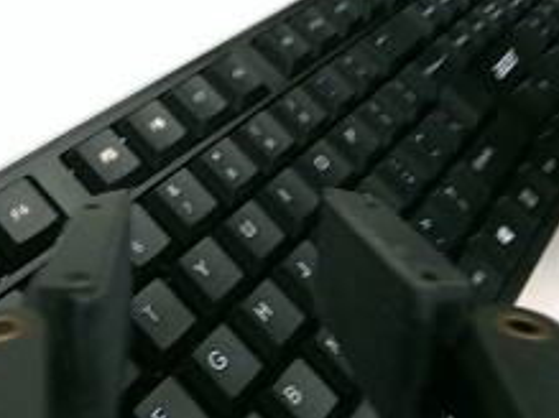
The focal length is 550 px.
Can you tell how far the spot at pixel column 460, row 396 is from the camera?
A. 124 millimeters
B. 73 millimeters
B
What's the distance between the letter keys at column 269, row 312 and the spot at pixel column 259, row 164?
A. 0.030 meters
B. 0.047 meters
B
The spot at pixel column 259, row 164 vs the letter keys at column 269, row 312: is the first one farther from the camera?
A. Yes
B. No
A
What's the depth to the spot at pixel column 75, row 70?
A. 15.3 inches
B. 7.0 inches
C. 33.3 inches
B
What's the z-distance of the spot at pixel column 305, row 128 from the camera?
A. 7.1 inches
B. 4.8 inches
A
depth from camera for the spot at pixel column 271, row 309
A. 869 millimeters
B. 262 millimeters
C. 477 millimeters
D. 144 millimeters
D
